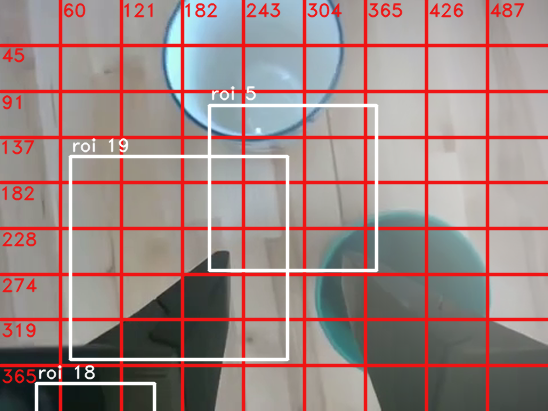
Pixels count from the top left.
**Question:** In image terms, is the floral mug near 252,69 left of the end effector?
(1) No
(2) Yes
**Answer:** (2) Yes

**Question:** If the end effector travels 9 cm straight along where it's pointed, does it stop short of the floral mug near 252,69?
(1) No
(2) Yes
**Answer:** (2) Yes

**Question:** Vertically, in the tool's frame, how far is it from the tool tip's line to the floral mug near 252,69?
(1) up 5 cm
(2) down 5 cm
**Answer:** (1) up 5 cm

